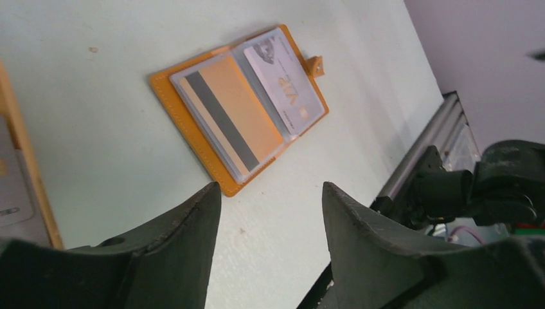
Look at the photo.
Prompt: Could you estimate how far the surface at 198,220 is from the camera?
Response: 104 mm

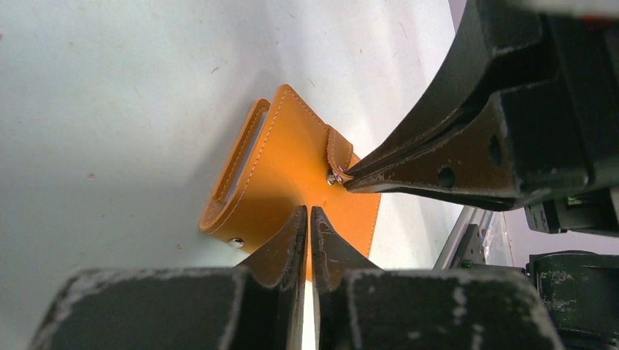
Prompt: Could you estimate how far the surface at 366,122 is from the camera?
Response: 245 mm

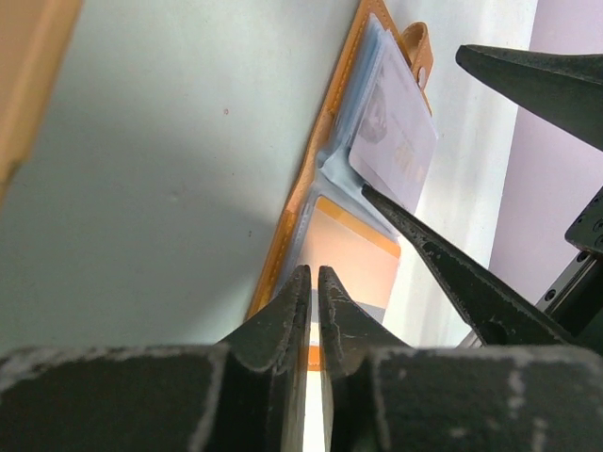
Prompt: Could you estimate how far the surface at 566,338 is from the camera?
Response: 108 mm

